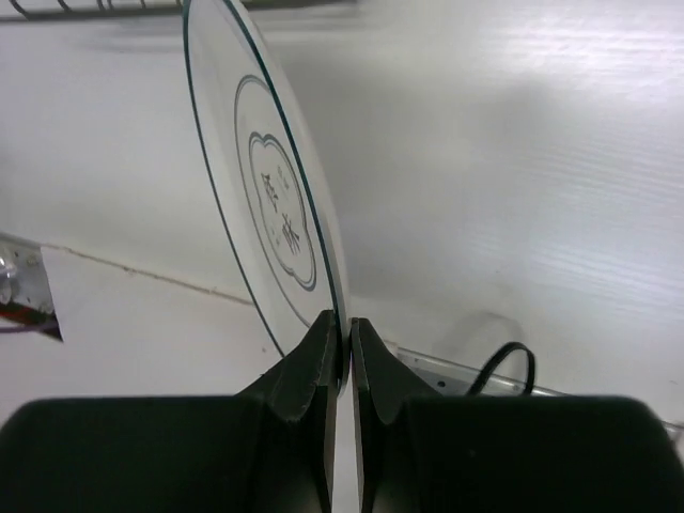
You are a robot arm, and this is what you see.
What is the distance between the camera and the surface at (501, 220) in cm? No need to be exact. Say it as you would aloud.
Twenty-eight centimetres
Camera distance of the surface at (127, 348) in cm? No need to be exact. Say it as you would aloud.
Forty-eight centimetres
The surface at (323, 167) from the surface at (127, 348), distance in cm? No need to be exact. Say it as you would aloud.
Thirty-three centimetres
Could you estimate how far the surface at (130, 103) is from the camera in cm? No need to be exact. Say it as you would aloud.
Thirty-six centimetres
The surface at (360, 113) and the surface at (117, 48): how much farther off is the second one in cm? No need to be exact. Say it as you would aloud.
Five centimetres
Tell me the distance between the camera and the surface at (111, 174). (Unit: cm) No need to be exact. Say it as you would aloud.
Thirty-nine centimetres
